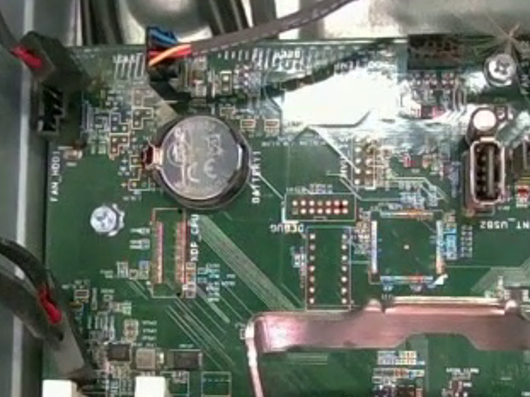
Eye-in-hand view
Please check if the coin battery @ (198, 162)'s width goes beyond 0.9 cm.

Yep

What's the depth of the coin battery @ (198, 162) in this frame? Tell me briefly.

In this image, the depth of the coin battery @ (198, 162) is roughly 15.3 cm.

